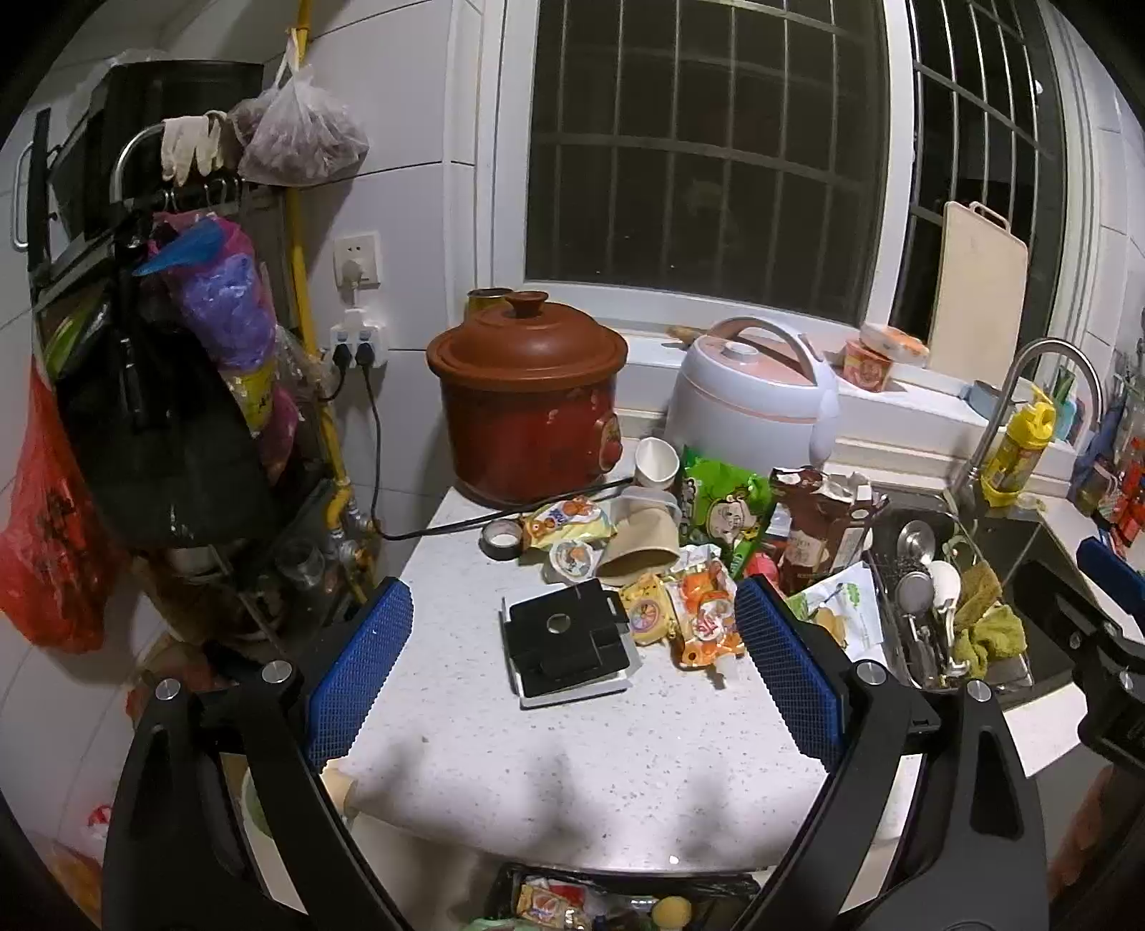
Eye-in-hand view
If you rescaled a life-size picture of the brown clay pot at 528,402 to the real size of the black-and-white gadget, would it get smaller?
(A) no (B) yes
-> B
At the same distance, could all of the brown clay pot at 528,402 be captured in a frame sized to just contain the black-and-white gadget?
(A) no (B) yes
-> A
